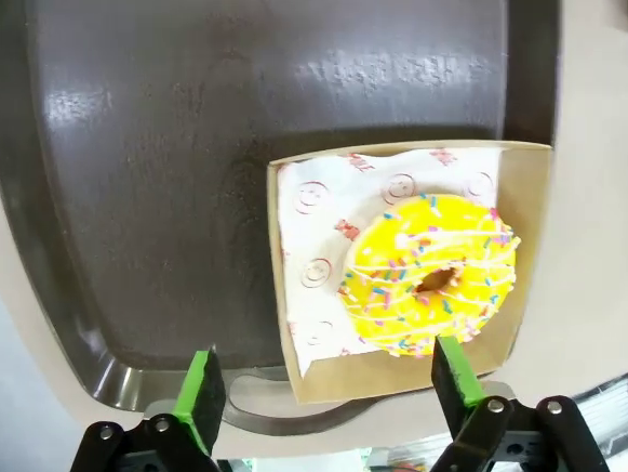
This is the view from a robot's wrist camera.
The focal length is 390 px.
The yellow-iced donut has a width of 90 mm.
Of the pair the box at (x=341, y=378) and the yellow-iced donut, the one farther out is the box.
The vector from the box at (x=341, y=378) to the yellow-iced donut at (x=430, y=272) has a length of 89 mm.
